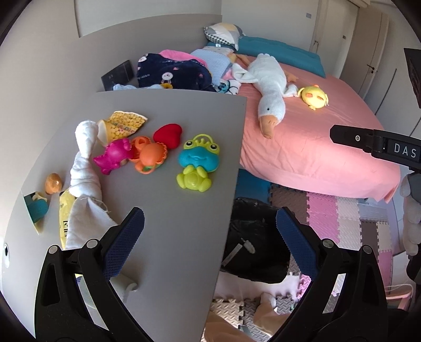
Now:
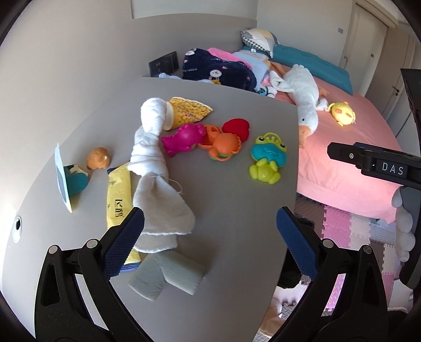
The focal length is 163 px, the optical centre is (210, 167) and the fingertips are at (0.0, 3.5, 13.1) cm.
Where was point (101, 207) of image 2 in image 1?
[57, 228]
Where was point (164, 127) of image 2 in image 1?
[99, 146]
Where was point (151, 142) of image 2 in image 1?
[82, 166]
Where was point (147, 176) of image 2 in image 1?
[78, 199]
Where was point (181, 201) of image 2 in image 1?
[108, 219]
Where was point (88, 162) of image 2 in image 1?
[45, 188]
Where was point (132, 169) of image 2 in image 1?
[71, 192]
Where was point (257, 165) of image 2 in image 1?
[184, 173]
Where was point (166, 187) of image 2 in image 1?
[94, 207]
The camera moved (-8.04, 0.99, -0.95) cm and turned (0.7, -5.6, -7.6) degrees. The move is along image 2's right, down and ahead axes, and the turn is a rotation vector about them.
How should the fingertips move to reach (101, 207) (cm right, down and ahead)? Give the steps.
Same point in image 1: (57, 228)
Lens distortion: too large to triangulate
Depth ≈ 18.8 cm
Right of the camera ≈ -15.5 cm
Down from the camera ≈ 5.7 cm
Offset = (right, down, depth) − fingertips = (-15.5, 5.7, 18.8) − (0.0, 3.5, 13.1) = (-15.5, 2.2, 5.7) cm
If I closed now, would that point be between the fingertips? no
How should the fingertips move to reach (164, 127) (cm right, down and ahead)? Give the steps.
Same point in image 1: (99, 146)
Lens distortion: too large to triangulate
Depth ≈ 27.6 cm
Right of the camera ≈ -8.3 cm
Down from the camera ≈ -7.2 cm
Offset = (right, down, depth) − fingertips = (-8.3, -7.2, 27.6) − (0.0, 3.5, 13.1) = (-8.3, -10.7, 14.5) cm
If I closed now, would that point be between the fingertips? no
